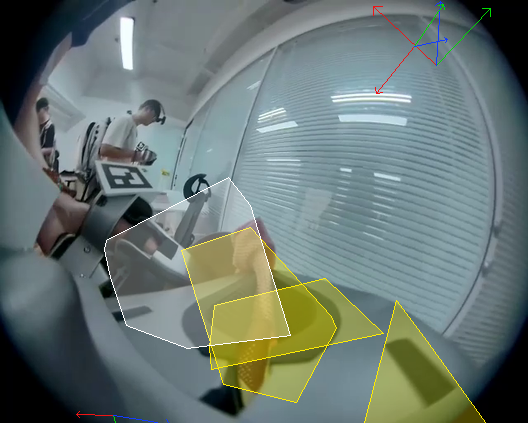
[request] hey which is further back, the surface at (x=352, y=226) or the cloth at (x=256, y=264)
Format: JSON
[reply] {"value": "surface at (x=352, y=226)"}
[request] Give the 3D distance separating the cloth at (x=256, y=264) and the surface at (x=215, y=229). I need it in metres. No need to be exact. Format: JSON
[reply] {"value_m": 0.76}
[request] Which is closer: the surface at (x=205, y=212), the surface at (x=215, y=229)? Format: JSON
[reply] {"value": "surface at (x=215, y=229)"}
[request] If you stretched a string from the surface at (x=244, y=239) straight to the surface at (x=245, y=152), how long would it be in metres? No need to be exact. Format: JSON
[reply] {"value_m": 0.66}
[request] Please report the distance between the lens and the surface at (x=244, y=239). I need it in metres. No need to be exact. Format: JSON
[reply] {"value_m": 0.11}
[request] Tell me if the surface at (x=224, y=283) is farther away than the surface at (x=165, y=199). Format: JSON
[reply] {"value": false}
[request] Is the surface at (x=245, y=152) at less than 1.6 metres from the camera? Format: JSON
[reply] {"value": true}
